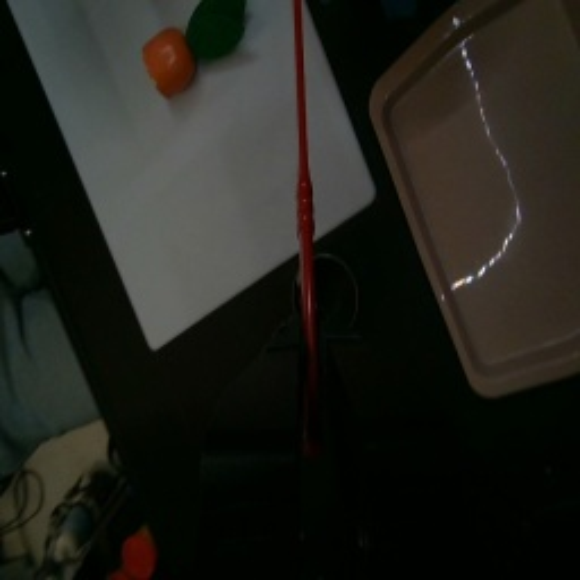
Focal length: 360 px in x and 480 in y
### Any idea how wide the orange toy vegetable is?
Approximately 4.1 cm

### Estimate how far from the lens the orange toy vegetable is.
Approximately 31.3 cm

